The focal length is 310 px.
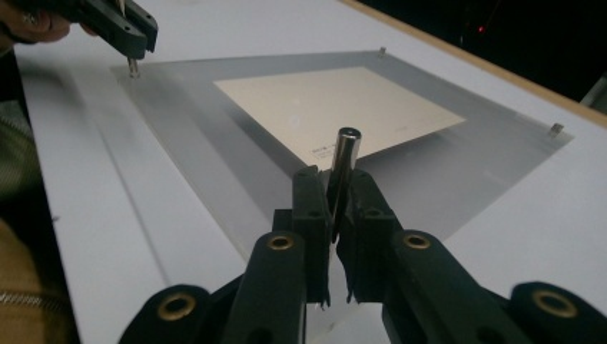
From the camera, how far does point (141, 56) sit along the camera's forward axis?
220 millimetres

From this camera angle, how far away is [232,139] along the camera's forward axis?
0.261 metres

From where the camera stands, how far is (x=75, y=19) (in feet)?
0.677

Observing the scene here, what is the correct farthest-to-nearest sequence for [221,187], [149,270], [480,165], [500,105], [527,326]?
[500,105] > [480,165] > [221,187] > [149,270] > [527,326]

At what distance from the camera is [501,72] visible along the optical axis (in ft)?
1.584

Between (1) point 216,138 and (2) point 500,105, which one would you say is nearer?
(1) point 216,138

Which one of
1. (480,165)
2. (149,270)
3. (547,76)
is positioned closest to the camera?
(149,270)

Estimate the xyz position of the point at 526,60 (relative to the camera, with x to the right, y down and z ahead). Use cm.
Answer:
(106.8, -53.0, 147.7)

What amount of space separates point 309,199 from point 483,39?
6.298 feet

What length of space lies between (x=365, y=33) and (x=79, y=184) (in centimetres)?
43.4

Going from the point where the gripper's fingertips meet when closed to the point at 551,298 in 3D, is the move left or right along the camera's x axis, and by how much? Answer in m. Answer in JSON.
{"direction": "right", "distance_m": 0.035}

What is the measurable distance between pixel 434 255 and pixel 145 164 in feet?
0.722

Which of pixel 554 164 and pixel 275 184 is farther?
pixel 554 164

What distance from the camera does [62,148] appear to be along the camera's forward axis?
23.1cm

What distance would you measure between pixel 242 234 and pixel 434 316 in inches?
6.21

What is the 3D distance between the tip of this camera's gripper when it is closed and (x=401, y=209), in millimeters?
127

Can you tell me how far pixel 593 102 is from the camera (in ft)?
4.309

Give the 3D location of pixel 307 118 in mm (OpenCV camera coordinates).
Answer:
(3, -40, 234)

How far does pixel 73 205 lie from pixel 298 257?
195 millimetres

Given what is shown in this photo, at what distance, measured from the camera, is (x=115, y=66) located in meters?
0.325

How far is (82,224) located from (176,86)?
170 millimetres

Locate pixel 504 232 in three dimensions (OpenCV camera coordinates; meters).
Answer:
(0.143, 0.043, 0.219)

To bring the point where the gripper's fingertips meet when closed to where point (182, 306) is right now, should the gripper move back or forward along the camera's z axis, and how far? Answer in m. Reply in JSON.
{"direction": "back", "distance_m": 0.056}

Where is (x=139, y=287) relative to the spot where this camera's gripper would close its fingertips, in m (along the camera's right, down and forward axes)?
(-0.095, 0.055, 0.051)

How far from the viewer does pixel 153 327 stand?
50 millimetres

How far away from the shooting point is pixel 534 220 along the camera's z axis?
23.2 centimetres
